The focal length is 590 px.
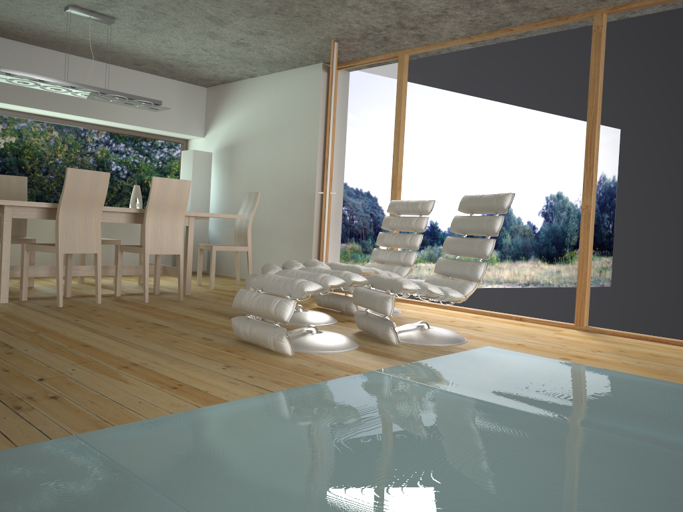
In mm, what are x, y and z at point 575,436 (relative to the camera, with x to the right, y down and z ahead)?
(823, 695, 2075)

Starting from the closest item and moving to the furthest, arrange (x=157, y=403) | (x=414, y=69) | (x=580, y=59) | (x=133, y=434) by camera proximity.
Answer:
1. (x=133, y=434)
2. (x=157, y=403)
3. (x=580, y=59)
4. (x=414, y=69)

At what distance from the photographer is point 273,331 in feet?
10.2

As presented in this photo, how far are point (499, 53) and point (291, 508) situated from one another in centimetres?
453

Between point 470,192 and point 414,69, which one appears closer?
point 470,192

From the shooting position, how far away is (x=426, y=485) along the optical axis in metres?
1.61

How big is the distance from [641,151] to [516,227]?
1.11 m

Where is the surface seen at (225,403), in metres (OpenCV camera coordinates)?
(-0.44, 0.62, 2.24)

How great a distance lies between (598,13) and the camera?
14.7ft

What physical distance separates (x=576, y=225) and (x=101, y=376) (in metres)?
3.59

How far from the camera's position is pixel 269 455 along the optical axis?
1759 millimetres

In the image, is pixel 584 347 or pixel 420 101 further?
pixel 420 101

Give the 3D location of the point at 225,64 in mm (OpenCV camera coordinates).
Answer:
(-1298, -1952, 6633)

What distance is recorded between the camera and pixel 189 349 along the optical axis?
3125 millimetres

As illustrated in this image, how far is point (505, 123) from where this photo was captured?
5.03m

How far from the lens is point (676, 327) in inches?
161

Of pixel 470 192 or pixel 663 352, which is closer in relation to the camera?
pixel 663 352

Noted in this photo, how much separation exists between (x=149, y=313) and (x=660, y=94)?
3965 mm

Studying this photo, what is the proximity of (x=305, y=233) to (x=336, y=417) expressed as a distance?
174 inches

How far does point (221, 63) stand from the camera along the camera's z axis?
6614mm

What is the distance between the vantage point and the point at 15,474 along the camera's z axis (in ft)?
5.05

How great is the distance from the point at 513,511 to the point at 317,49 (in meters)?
5.15

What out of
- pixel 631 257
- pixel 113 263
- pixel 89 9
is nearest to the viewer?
pixel 631 257
